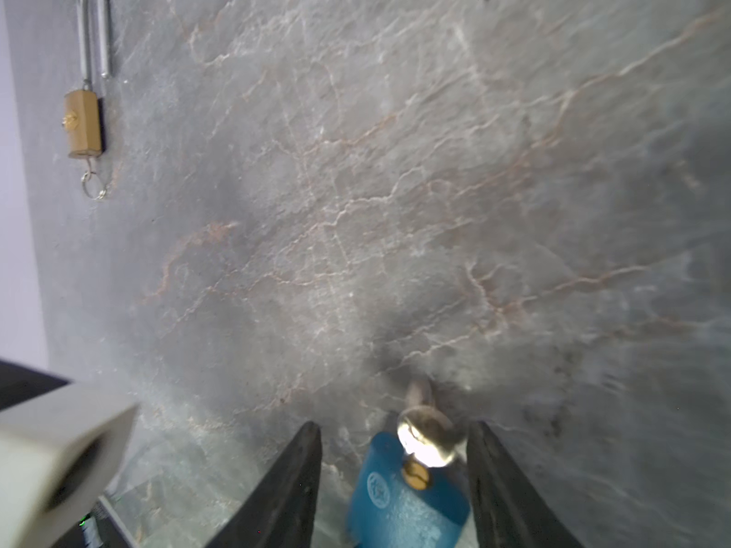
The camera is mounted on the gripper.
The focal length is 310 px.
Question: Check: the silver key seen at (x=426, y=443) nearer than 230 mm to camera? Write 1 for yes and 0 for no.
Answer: 1

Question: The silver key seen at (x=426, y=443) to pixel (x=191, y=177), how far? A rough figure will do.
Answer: 189 mm

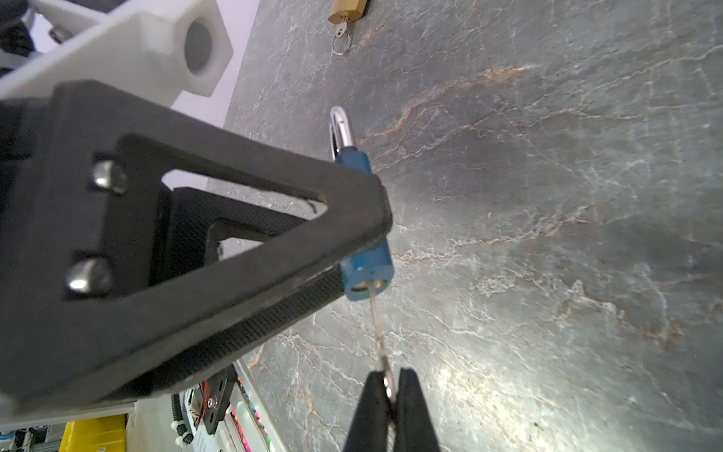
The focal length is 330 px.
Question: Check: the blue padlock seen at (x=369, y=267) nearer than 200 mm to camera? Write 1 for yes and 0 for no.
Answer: 1

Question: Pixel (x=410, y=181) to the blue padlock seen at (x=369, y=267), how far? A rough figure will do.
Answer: 148 mm

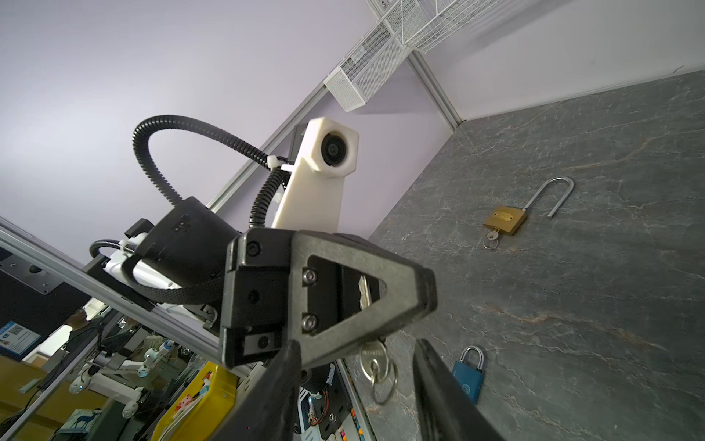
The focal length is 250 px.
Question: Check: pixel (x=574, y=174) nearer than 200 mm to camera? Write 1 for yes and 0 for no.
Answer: 0

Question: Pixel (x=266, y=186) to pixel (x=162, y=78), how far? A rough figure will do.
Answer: 646 mm

